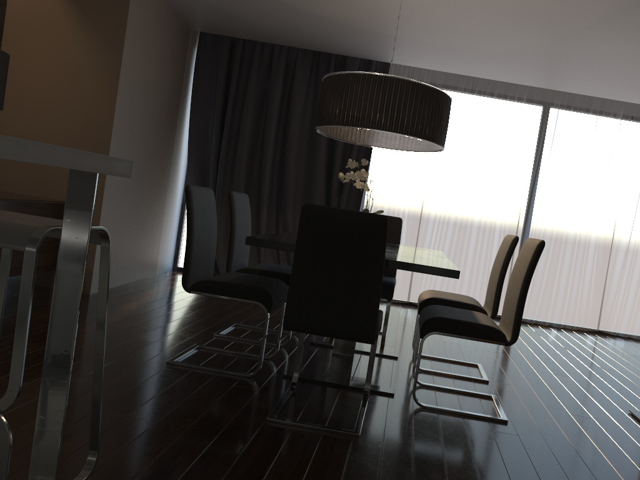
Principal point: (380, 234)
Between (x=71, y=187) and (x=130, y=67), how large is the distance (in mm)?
3554

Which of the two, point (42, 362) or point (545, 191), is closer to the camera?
point (42, 362)

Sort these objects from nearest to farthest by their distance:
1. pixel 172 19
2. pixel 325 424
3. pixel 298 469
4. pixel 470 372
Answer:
pixel 298 469 → pixel 325 424 → pixel 470 372 → pixel 172 19

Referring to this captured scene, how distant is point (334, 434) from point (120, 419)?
86 centimetres

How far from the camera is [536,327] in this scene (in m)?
6.03

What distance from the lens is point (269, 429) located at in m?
2.31

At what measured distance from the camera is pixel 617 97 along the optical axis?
5559 mm

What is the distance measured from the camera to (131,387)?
2.54 metres

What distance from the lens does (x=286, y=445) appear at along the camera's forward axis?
219 centimetres

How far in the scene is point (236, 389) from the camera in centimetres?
272

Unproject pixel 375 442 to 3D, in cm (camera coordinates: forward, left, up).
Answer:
(235, 2, -89)

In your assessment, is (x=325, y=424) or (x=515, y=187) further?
(x=515, y=187)

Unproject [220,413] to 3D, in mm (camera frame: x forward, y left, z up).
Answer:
(2398, 699, -780)

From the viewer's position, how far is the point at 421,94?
3030 mm

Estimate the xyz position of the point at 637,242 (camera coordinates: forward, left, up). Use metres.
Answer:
(6.27, -2.93, -0.09)

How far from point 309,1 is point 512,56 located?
1798 mm

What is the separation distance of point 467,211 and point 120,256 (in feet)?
11.6

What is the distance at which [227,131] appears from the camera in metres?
5.78

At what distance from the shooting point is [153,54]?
475 cm

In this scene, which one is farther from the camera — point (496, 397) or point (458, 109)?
point (458, 109)

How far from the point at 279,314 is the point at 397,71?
3.03 meters

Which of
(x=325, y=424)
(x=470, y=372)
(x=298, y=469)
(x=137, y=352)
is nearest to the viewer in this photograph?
(x=298, y=469)

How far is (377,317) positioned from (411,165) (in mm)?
3863
